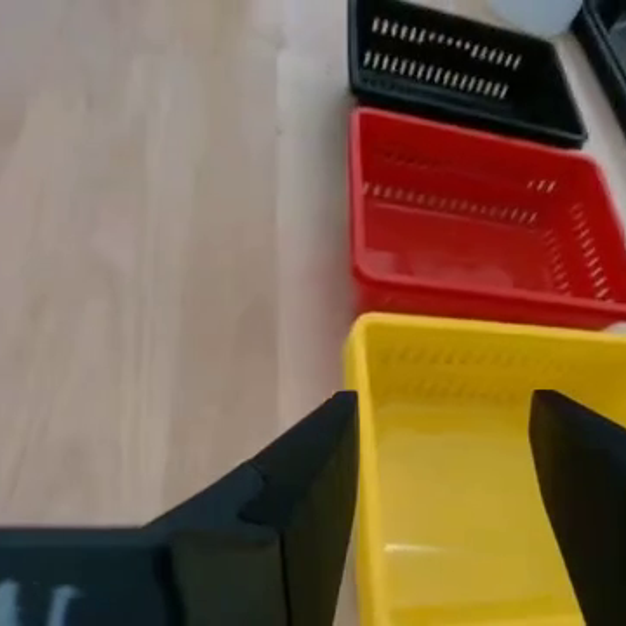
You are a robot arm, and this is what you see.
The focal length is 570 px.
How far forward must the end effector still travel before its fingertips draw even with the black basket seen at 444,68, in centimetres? Roughly 36 cm.
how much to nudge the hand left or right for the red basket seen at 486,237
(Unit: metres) 0.05 m right, more or less.
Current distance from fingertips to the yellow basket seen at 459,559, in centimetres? It's 16 cm.
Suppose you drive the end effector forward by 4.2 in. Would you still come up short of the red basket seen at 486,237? Yes
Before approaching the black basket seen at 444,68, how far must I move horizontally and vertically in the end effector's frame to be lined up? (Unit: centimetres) The in-plane displacement from the gripper axis to the black basket seen at 444,68 amounts to 3 cm right and 8 cm up.
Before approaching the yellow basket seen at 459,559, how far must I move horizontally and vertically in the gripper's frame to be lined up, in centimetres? It's 2 cm right and 13 cm down in the gripper's frame.
